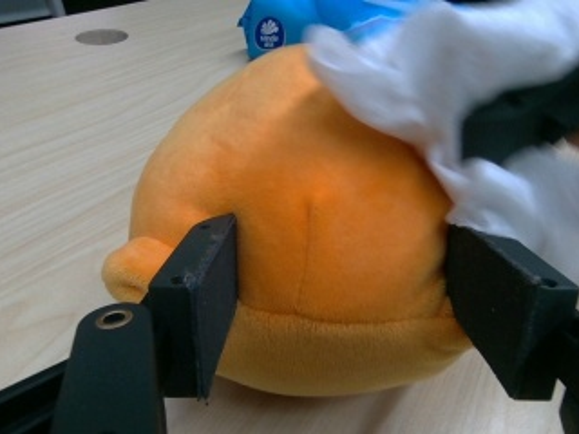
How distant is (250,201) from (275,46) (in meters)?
0.293

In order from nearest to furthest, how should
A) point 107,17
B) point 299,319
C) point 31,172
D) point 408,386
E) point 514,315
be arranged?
point 514,315
point 299,319
point 408,386
point 31,172
point 107,17

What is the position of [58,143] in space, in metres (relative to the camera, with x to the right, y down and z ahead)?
(-0.149, -0.047, 0.260)

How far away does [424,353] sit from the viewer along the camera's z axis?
3.60 inches

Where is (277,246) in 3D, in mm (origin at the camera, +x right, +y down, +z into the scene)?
(-2, 7, 89)

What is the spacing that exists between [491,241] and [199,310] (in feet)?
0.191

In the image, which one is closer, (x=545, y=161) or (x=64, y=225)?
(x=545, y=161)

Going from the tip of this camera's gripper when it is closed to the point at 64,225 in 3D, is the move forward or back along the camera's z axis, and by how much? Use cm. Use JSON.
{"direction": "forward", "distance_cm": 9.3}

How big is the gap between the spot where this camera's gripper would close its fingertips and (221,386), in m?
0.076

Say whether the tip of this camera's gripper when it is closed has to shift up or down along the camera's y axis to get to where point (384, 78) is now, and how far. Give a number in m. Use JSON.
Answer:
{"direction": "up", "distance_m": 0.038}

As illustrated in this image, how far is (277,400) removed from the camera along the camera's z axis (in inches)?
5.63

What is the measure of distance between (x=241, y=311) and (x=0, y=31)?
46.7cm

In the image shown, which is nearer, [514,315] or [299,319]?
[514,315]

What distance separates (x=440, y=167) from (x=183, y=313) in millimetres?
60

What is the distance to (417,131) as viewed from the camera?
0.094m

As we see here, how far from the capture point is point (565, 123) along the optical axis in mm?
91

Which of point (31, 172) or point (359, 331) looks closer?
point (359, 331)

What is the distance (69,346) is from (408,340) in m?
0.133

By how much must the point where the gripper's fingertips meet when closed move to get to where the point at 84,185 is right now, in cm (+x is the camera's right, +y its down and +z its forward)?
(-13.2, -2.6, 11.7)

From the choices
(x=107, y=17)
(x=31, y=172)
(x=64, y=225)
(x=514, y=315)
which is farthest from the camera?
(x=107, y=17)

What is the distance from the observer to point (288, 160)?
8.8cm

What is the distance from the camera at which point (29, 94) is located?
307mm

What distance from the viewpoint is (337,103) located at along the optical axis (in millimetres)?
91

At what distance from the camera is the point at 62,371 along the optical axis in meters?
0.064

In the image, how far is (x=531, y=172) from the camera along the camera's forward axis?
4.13 inches

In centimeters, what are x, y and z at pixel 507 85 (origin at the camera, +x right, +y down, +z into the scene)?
(5.0, -3.0, 8.7)

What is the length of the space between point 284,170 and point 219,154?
0.65 inches
